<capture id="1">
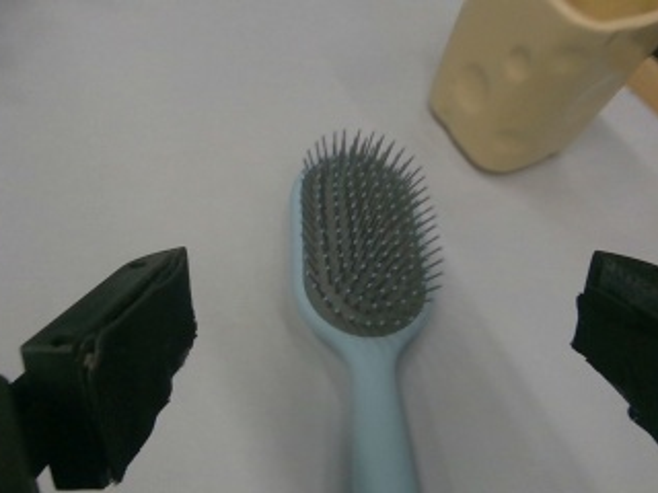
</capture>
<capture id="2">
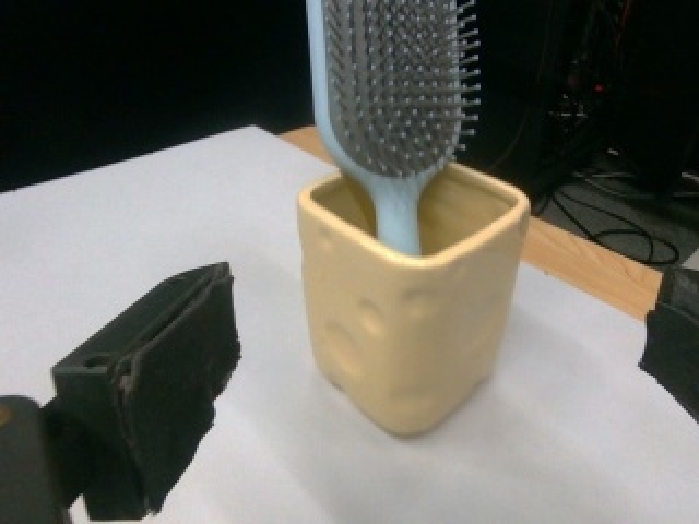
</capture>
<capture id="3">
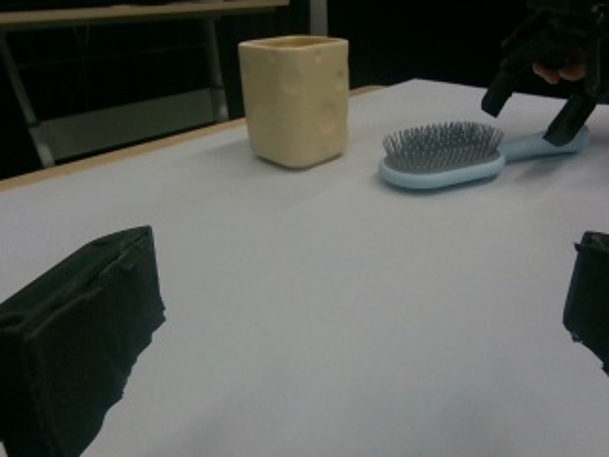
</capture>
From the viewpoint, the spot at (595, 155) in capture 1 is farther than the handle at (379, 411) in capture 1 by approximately 5 inches.
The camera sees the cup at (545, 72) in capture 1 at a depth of 8 inches.
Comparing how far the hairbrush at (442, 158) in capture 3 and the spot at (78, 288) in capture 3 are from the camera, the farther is the hairbrush at (442, 158) in capture 3.
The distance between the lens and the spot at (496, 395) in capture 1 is 9 inches.
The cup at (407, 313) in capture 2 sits 7 inches from the camera.
